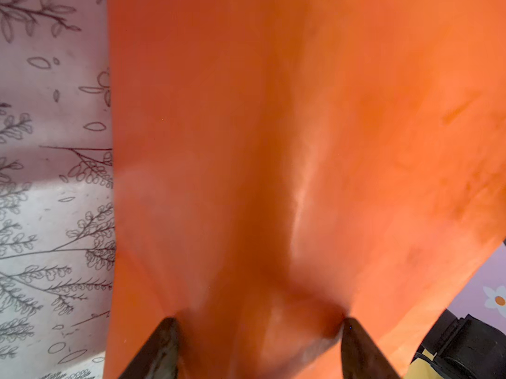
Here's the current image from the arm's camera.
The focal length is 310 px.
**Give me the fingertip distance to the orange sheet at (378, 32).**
About 8.4 cm.

